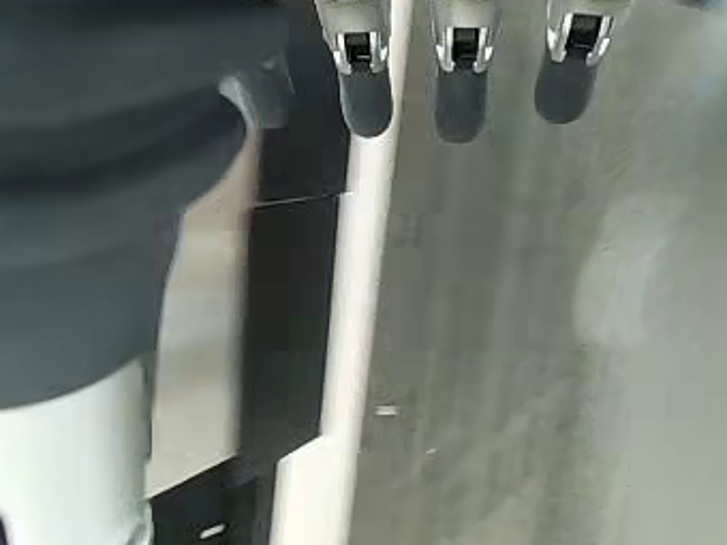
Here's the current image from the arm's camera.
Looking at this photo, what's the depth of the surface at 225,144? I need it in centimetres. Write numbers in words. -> Eight centimetres
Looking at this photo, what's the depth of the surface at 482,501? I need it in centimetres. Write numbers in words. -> Eighty-five centimetres
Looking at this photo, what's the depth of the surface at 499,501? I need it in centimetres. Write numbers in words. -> Eighty-three centimetres
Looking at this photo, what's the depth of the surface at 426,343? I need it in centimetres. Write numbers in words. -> Eighty-four centimetres
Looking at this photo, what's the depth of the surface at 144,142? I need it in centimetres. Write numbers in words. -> Seven centimetres
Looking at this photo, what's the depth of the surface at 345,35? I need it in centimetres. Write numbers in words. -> Sixteen centimetres
